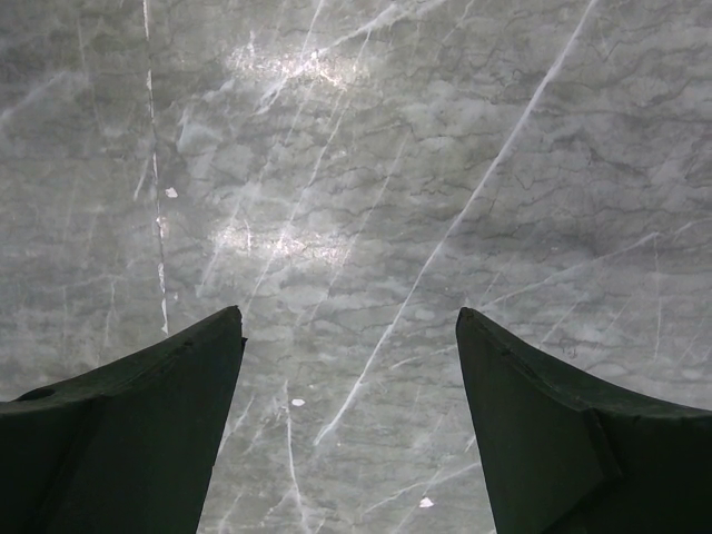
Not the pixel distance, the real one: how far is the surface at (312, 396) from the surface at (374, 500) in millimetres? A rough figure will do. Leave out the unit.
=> 86
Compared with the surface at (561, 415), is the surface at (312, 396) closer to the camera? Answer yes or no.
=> no
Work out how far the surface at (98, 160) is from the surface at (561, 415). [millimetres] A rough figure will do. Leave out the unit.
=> 255
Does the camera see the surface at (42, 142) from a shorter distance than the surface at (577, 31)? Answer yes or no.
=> no
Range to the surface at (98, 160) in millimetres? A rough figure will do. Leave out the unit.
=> 236
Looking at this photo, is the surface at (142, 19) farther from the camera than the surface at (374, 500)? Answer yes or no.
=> no
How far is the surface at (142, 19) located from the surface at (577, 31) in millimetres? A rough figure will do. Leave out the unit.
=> 200
